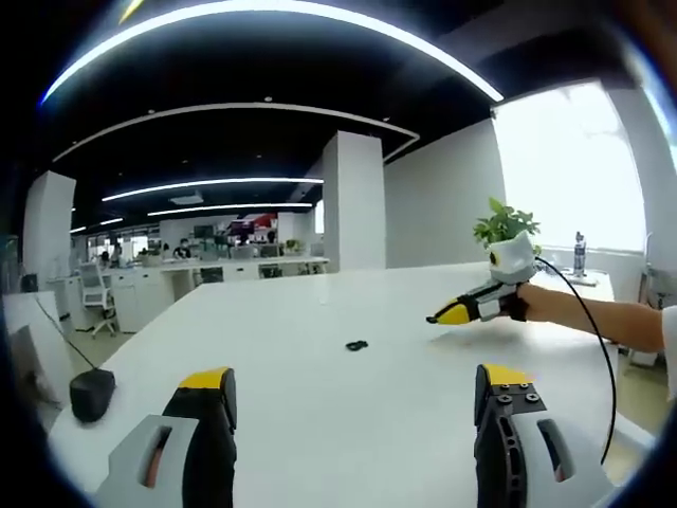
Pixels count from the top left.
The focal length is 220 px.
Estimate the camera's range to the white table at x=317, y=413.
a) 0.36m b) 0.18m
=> b)
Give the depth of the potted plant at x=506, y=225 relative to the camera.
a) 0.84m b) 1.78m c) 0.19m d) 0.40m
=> a)
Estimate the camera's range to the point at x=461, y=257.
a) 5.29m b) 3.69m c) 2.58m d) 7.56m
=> c)
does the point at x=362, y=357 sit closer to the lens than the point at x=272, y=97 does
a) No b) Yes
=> b)
